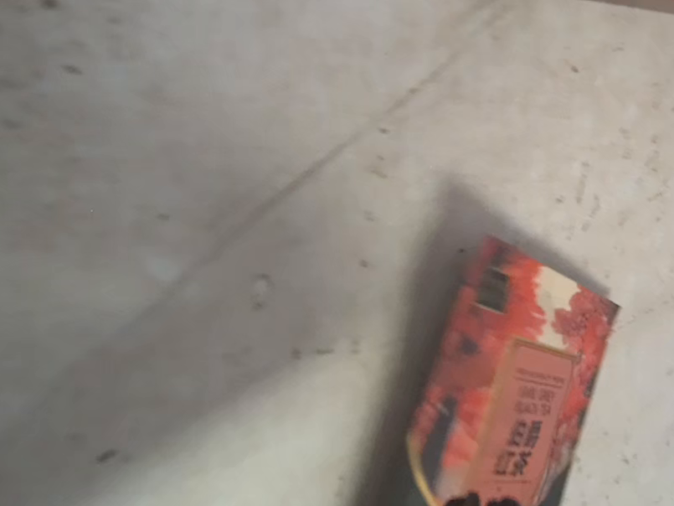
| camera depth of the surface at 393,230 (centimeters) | 12.4 |
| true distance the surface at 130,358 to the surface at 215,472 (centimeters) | 2.6 |
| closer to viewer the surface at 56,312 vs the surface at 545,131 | surface at 56,312 |
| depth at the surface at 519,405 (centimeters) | 14.1 |
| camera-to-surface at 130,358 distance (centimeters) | 10.4 |
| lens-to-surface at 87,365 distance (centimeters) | 10.2 |
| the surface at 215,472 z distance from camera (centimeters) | 11.4 |
